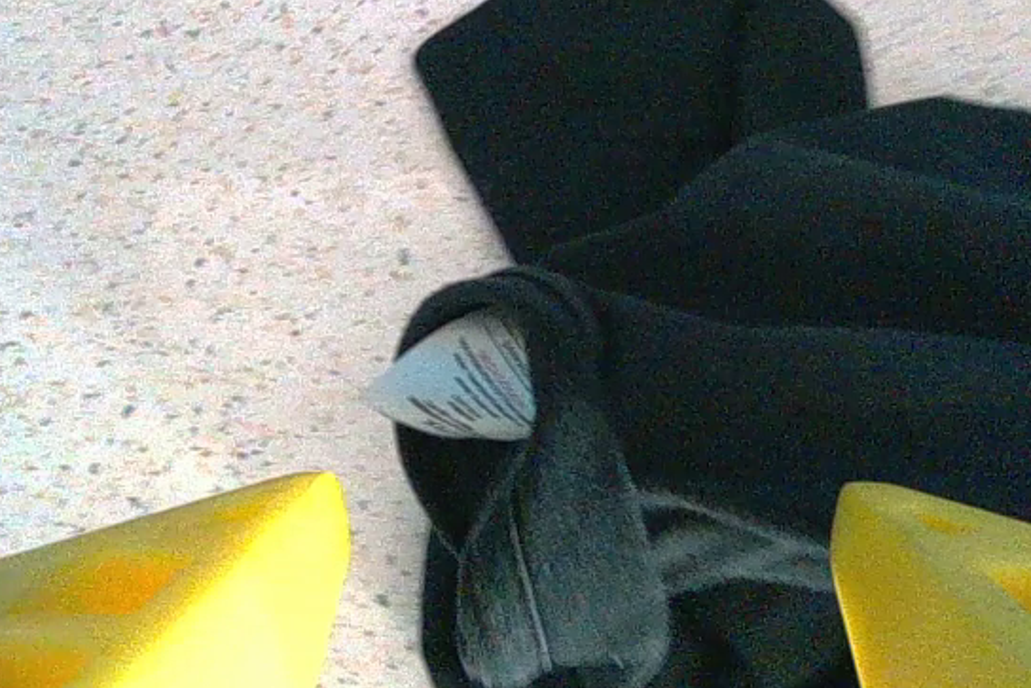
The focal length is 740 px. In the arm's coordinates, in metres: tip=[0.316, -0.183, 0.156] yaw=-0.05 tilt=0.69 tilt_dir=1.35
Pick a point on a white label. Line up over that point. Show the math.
White label: at (457, 380)
Where the gripper would land: (575, 506)
Error right in the image ≈ -0.019 m
Error up in the image ≈ 0.019 m
Image right, in the arm's axes = (cos(yaw), sin(yaw)) = (cos(-0.05), sin(-0.05)) = (0.999, -0.050)
Image up, in the arm's axes = (-sin(yaw), cos(yaw)) = (0.050, 0.999)
Move = error right · image right + error up · image up = -0.019 · (0.999, -0.050) + 0.019 · (0.050, 0.999) = (-0.018, 0.020) m
Target = tip + move = (0.316, -0.183) + (-0.018, 0.020) = (0.298, -0.163) m
Length of the move = √((-0.018)² + 0.020²) = 0.027 m
Lined up before the move (within 0.02 m)? 0.027 ≥ 0.02, so no
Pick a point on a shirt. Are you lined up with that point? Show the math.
Shirt: at (825, 287)
Where the gripper would land: (575, 506)
Error right in the image ≈ 0.056 m
Error up in the image ≈ 0.039 m
Image right, in the arm's axes = (cos(yaw), sin(yaw)) = (cos(-0.05), sin(-0.05)) = (0.999, -0.050)
Image up, in the arm's axes = (-sin(yaw), cos(yaw)) = (0.050, 0.999)
Move = error right · image right + error up · image up = 0.056 · (0.999, -0.050) + 0.039 · (0.050, 0.999) = (0.058, 0.036) m
Target = tip + move = (0.316, -0.183) + (0.058, 0.036) = (0.374, -0.147) m
Length of the move = √(0.058² + 0.036²) = 0.068 m
Lined up (within 0.02 m)? 0.068 ≥ 0.02, so no
